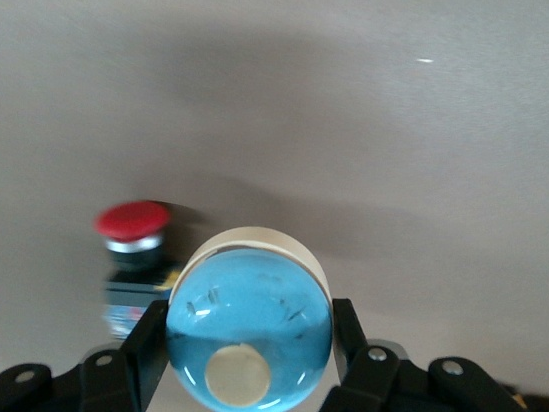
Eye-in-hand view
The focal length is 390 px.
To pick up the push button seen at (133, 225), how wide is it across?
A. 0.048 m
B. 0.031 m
B
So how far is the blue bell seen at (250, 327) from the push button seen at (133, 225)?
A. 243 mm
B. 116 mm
B
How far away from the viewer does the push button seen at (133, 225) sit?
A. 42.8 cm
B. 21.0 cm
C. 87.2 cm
B
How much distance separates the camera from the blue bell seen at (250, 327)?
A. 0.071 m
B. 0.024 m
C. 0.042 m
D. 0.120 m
D
